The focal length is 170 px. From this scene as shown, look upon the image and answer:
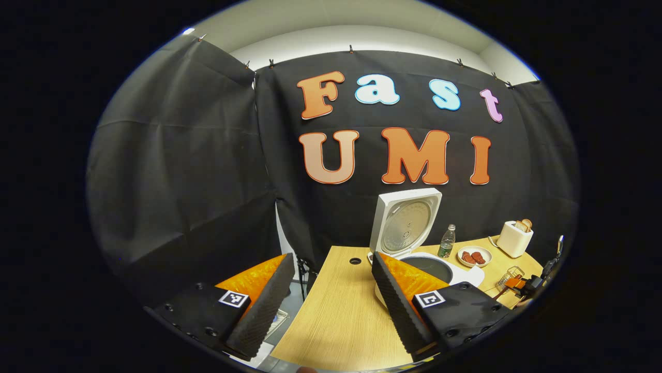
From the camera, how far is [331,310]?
1.314 ft

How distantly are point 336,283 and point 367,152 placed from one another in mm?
690

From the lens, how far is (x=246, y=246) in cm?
68.2

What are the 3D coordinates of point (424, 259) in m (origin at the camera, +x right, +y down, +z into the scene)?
(0.315, 0.273, 0.445)

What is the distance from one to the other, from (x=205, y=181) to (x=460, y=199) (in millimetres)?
1212

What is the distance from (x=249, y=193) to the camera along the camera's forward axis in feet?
2.508

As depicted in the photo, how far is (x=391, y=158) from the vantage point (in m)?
0.761

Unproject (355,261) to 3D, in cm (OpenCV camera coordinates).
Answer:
(11.7, 40.1, 72.3)

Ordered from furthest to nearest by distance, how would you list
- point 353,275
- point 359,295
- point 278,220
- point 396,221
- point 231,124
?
1. point 278,220
2. point 231,124
3. point 353,275
4. point 359,295
5. point 396,221

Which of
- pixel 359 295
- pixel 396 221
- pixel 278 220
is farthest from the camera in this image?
pixel 278 220

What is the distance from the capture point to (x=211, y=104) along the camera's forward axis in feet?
1.677

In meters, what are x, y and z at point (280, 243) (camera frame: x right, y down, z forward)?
(-0.341, 0.423, 1.019)

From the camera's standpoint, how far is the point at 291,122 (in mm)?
875

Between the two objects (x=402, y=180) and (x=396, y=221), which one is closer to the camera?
(x=396, y=221)

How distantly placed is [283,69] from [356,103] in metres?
0.589

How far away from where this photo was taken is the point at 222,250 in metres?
0.532

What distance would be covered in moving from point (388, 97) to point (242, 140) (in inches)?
31.46

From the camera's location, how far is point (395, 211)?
0.399 metres

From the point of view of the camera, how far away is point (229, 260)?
559 millimetres

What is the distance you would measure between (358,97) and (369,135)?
249 millimetres

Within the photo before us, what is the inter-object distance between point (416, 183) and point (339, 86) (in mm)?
717

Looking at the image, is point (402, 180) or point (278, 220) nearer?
point (402, 180)

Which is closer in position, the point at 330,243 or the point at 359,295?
the point at 359,295
